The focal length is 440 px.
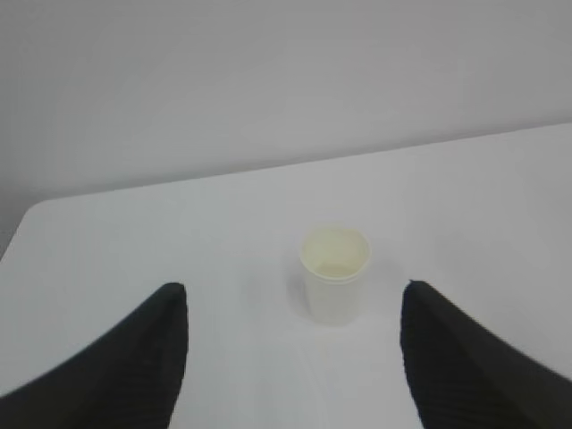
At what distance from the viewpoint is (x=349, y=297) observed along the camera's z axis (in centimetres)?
41.0

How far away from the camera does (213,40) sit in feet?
1.842

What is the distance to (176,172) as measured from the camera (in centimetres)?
68.3

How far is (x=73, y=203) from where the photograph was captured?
63.3cm

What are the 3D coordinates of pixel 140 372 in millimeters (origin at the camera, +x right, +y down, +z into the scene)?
(-28, 33, 85)

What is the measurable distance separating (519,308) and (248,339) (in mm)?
273

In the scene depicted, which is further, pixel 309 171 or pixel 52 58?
pixel 309 171

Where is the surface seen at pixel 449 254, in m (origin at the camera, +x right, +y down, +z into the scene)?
(0.188, 0.063, 0.511)

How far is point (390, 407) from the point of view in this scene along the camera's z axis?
376 mm

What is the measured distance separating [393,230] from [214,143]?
0.960 ft

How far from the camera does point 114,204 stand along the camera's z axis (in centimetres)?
62.5

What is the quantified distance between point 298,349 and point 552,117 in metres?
0.583

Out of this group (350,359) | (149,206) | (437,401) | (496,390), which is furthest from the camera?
(149,206)

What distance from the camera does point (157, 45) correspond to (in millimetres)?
555

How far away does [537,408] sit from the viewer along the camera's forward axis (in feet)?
0.219

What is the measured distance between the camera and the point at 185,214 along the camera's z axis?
598 millimetres

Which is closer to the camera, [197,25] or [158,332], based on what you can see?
[158,332]

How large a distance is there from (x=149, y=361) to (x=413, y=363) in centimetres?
6.1

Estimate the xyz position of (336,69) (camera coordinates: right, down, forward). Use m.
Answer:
(0.070, -0.181, 0.611)

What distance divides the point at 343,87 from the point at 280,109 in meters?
0.096

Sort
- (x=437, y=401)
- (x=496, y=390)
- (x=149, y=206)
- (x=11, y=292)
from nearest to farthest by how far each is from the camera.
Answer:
(x=496, y=390) < (x=437, y=401) < (x=11, y=292) < (x=149, y=206)

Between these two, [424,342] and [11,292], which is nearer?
[424,342]

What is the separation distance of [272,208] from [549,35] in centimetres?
45.8
